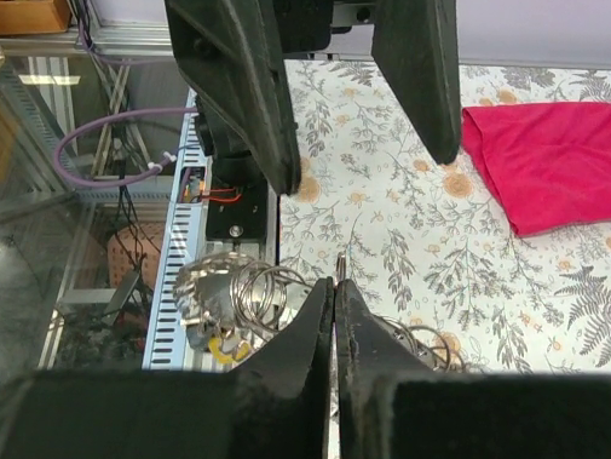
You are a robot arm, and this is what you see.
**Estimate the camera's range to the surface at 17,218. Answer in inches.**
22.4

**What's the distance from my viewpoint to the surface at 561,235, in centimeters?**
57.2

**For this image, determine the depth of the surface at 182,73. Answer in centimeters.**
16.8

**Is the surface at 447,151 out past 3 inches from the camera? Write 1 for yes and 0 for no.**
1

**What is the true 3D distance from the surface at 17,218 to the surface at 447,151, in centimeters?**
57.3

